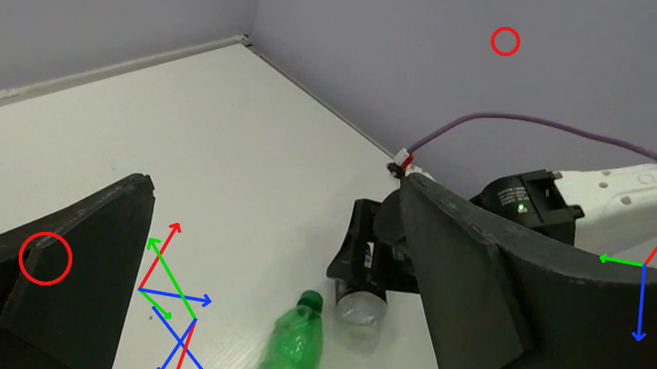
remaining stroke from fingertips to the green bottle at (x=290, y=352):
3.1cm.
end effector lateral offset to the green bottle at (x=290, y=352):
Right 0.3cm.
